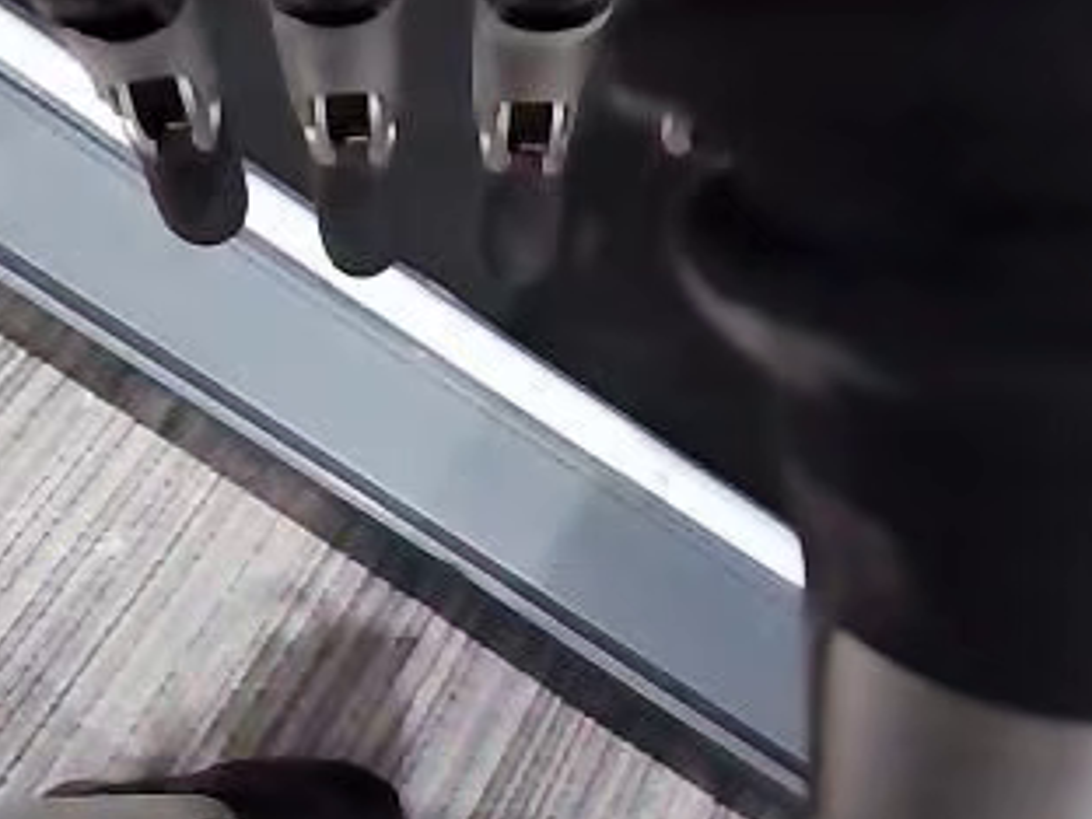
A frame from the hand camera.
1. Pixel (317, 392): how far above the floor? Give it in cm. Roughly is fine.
14 centimeters
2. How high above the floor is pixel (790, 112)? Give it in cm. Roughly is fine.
52 centimeters
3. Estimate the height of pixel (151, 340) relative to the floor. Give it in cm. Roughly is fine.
13 centimeters
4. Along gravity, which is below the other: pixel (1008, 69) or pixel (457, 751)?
Pixel (457, 751)
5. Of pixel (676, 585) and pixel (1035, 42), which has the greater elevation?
Pixel (1035, 42)
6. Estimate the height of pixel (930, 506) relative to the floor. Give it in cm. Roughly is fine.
51 centimeters
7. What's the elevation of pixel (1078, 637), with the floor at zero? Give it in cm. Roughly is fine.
51 centimeters
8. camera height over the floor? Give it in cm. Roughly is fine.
57 centimeters
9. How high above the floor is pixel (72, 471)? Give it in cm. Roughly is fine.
0 centimeters
